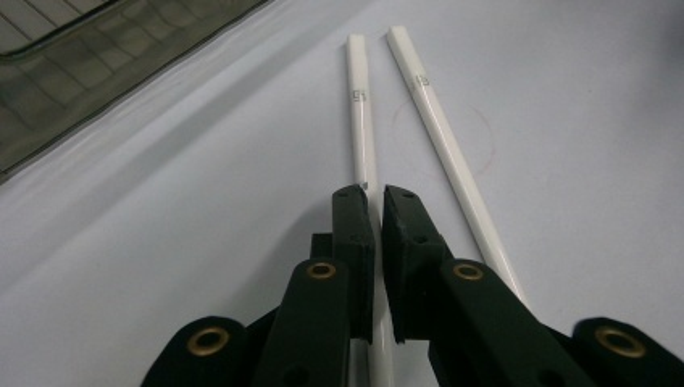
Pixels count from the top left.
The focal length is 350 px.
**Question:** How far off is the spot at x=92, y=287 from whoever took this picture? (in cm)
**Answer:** About 10.0 cm.

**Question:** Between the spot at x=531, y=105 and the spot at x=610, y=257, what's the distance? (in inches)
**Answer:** About 2.5 in.

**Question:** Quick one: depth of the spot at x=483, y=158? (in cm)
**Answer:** About 13.0 cm.

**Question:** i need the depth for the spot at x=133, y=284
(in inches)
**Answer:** About 4.0 in.

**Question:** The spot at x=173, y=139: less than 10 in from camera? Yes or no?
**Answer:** Yes.

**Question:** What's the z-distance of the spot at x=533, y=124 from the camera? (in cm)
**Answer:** About 13.8 cm.

